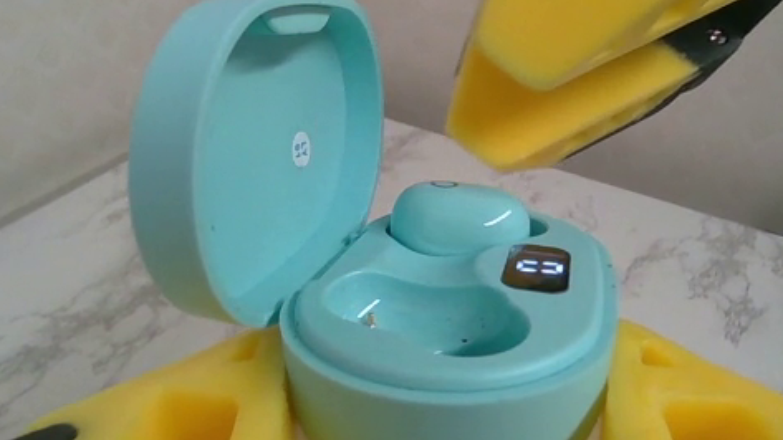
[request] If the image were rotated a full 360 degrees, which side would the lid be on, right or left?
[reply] left
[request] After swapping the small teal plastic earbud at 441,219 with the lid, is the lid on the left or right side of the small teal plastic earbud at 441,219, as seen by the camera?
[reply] right
